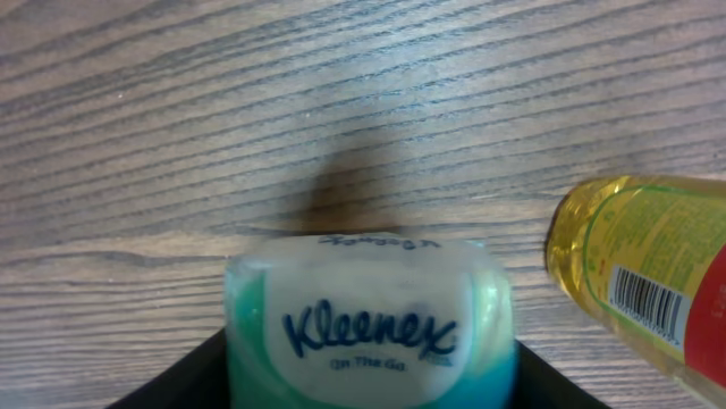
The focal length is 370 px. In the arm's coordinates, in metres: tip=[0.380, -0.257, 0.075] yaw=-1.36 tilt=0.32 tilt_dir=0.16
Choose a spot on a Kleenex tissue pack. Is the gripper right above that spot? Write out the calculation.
Kleenex tissue pack: at (369, 314)
Going straight down, the gripper lands at: (360, 335)
Offset right in the picture: about 0.002 m
Offset up in the picture: about 0.018 m
Picture right, in the arm's axes = (cos(yaw), sin(yaw)) = (cos(-1.36), sin(-1.36)) = (0.209, -0.978)
Picture up, in the arm's axes = (-sin(yaw), cos(yaw)) = (0.978, 0.209)
Move = offset right * picture right + offset up * picture up = 0.002 * (0.209, -0.978) + 0.018 * (0.978, 0.209) = (0.018, 0.002) m
New position = tip + move = (0.380, -0.257) + (0.018, 0.002) = (0.398, -0.255) m
Distance to move = sqrt(0.018^2 + 0.002^2) = 0.018 m
Lined up (within 0.02 m)? 0.018 < 0.02, so yes
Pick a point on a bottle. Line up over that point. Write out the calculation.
Bottle: at (636, 240)
Going straight down, the gripper lands at: (360, 335)
Offset right in the picture: about 0.093 m
Offset up in the picture: about 0.020 m
Picture right, in the arm's axes = (cos(yaw), sin(yaw)) = (cos(-1.36), sin(-1.36)) = (0.209, -0.978)
Picture up, in the arm's axes = (-sin(yaw), cos(yaw)) = (0.978, 0.209)
Move = offset right * picture right + offset up * picture up = 0.093 * (0.209, -0.978) + 0.020 * (0.978, 0.209) = (0.039, -0.087) m
New position = tip + move = (0.380, -0.257) + (0.039, -0.087) = (0.419, -0.344) m
Distance to move = sqrt(0.039^2 + (-0.087)^2) = 0.095 m
Lined up already (within 0.02 m)? 0.095 >= 0.02, so no
